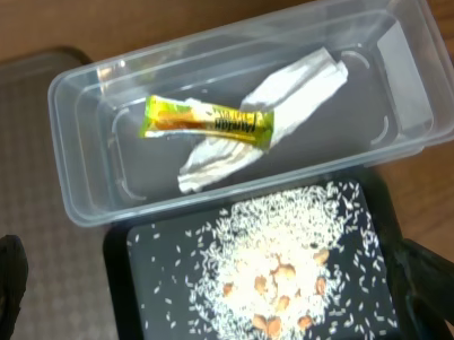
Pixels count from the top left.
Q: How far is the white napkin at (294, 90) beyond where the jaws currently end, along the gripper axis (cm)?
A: 27.8
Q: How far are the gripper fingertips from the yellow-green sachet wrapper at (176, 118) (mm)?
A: 281
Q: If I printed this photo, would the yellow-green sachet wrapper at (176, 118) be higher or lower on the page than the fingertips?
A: higher
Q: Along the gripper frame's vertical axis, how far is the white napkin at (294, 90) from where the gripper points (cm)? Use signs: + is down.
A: +4.0
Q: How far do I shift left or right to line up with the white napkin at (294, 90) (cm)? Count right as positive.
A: +8.9
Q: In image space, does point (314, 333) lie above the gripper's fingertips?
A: no
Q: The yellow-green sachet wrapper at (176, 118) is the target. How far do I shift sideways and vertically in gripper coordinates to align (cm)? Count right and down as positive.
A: (-2.8, +6.7)
